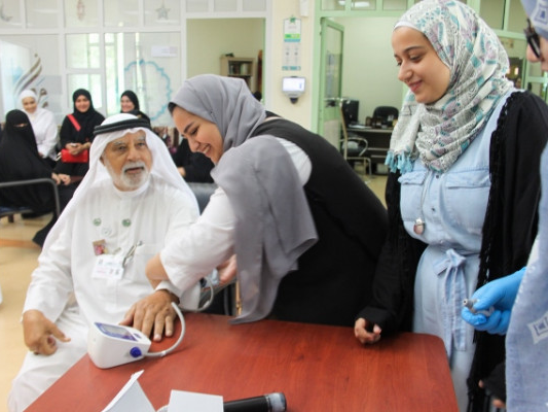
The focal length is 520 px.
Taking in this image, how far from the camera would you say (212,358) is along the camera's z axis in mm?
1218

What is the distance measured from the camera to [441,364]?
1191mm

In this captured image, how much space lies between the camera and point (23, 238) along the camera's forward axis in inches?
208

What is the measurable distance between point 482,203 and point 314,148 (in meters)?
0.44

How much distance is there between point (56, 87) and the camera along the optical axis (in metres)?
7.25

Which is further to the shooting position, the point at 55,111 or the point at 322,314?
the point at 55,111

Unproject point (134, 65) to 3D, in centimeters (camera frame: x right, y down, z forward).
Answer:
(-188, -189, 697)

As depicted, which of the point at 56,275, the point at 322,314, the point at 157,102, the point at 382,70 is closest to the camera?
the point at 322,314

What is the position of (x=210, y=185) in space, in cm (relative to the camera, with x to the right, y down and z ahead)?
(-35, -11, 282)

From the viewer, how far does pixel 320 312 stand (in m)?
1.44

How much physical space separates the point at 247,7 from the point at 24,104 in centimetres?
307

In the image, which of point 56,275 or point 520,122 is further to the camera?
point 56,275

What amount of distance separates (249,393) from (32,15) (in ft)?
24.6

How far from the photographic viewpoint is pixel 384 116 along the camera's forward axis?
9787 mm

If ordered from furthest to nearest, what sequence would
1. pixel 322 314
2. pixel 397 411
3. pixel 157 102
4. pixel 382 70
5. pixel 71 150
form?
pixel 382 70
pixel 157 102
pixel 71 150
pixel 322 314
pixel 397 411

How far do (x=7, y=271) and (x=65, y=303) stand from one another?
2.69 meters

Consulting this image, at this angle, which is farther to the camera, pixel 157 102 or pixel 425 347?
pixel 157 102

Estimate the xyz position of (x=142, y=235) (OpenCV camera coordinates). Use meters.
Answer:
(-0.52, 0.12, 2.06)

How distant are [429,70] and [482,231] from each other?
42cm

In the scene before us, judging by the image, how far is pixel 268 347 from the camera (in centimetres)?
127

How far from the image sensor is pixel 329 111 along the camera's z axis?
693 centimetres

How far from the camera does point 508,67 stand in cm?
140

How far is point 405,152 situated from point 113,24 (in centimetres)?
642
